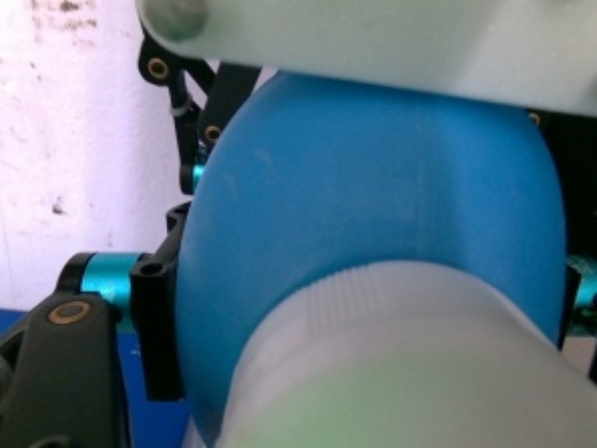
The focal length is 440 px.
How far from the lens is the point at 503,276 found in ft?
0.269

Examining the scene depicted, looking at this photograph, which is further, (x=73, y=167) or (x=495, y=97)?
(x=73, y=167)

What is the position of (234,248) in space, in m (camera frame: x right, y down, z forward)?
(-0.013, 0.005, 0.085)

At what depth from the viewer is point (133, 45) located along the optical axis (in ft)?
0.879

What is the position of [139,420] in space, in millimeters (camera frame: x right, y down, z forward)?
(-89, 111, 243)

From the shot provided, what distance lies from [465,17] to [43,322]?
0.301ft

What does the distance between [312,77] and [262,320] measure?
4.8 centimetres

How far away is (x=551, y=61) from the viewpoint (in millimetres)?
73

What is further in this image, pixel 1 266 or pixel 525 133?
pixel 1 266

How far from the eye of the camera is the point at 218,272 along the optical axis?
0.086 m

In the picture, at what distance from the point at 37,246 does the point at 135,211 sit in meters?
0.078

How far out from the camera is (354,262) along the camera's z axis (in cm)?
7.9

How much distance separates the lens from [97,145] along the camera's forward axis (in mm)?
287

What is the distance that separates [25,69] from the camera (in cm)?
27.1

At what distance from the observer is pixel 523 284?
0.276ft

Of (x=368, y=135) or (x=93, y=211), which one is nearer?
(x=368, y=135)

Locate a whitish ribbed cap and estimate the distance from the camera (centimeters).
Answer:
(413,372), 5.4 centimeters

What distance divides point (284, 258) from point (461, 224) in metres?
0.033
